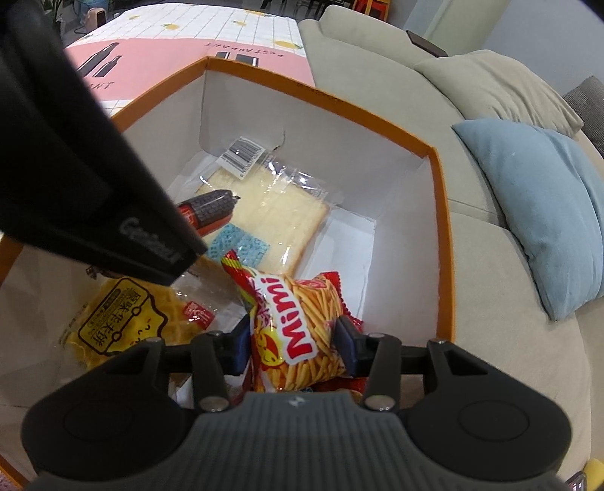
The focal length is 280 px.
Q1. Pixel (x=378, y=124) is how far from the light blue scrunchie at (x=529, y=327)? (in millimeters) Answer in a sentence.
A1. This image doesn't seem to have a light blue scrunchie in it.

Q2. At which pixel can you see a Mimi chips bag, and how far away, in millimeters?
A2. (x=298, y=329), 116 millimetres

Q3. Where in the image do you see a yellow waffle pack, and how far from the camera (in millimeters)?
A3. (x=121, y=321), 148 millimetres

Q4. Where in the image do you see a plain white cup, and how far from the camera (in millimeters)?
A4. I can't answer that: there isn't a plain white cup in the photo.

